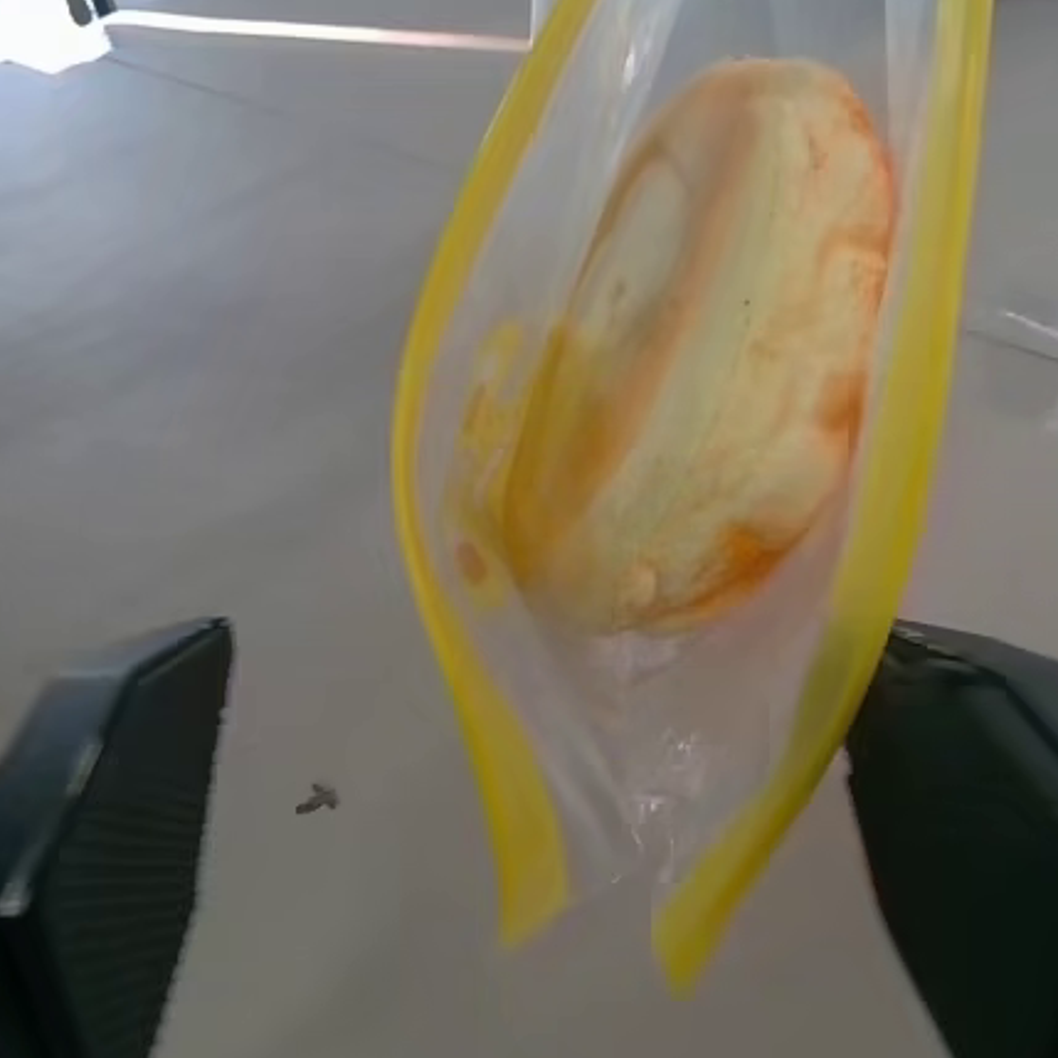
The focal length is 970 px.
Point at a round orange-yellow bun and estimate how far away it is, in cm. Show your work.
Location: (696, 395)
Endpoints: (608, 632), (834, 71)
Size in the image = sqrt((834 - 608)**2 + (632 - 71)**2) = 605 px
Real size ~ 7.9 cm
Depth = focal length * real size / size in the image = 970 * 7.9 / 605 = 12.7 cm
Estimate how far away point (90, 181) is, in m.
0.44
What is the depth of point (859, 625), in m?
0.09
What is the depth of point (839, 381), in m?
0.11
